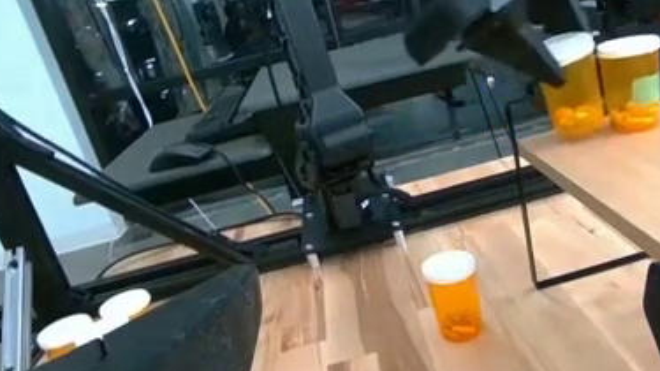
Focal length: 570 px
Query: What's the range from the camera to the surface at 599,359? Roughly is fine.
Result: roughly 398 mm
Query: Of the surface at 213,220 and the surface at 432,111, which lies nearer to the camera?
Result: the surface at 213,220
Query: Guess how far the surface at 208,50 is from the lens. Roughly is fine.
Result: roughly 3706 mm
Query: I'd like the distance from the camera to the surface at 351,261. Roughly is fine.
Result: roughly 666 mm
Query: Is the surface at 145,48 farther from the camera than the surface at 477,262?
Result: yes
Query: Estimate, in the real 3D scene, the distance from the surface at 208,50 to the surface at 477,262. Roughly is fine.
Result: roughly 3384 mm
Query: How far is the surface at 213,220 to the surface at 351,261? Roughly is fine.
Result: roughly 399 mm
